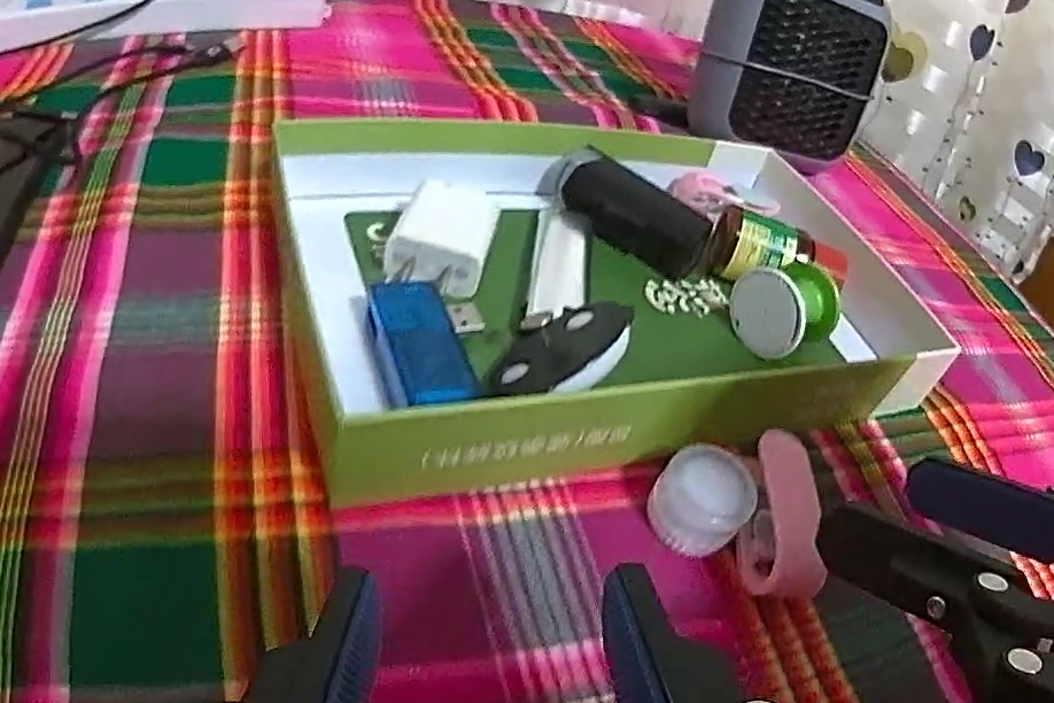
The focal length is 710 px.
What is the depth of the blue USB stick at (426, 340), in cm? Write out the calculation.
True span: about 2.3 cm
Opposite edges: (377, 354), (456, 333)
Apparent span = sqrt((456 - 377)^2 + (354 - 333)^2) = 82 px
Depth = focal length * true span / apparent span = 710 * 2.3 / 82 = 19.9 cm
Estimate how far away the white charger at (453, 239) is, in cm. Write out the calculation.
True span: about 3.2 cm
Opposite edges: (395, 223), (488, 249)
Apparent span = sqrt((488 - 395)^2 + (249 - 223)^2) = 97 px
Depth = focal length * true span / apparent span = 710 * 3.2 / 97 = 23.4 cm
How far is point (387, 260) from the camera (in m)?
0.232
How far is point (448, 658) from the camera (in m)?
0.154
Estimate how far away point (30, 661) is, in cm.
12.8
